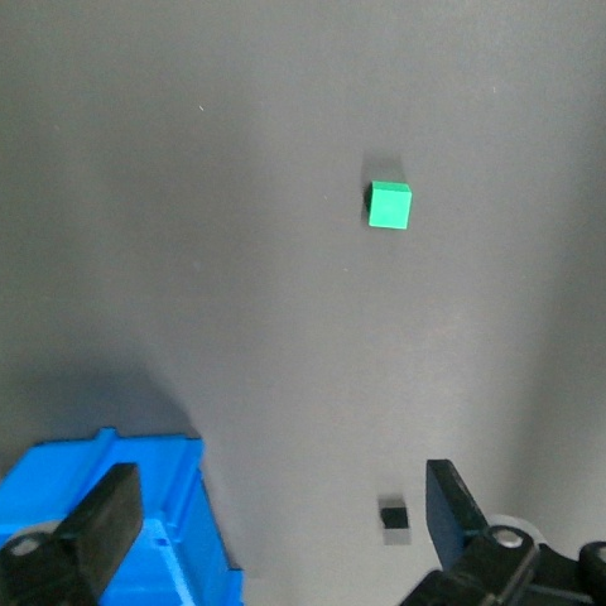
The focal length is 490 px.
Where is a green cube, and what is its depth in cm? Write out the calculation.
Location: (392, 198)
Opposite edges: (388, 228), (392, 184)
Size in the image = √((392 - 388)² + (228 - 184)²) = 44 px
Real size ≈ 4.1 cm
Distance = focal length · real size / size in the image = 490 · 4.1 / 44 = 45.7 cm
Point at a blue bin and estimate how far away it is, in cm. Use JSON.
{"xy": [176, 564], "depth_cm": 54.4}
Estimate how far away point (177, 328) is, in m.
0.568
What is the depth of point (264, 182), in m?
0.484
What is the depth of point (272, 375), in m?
0.590
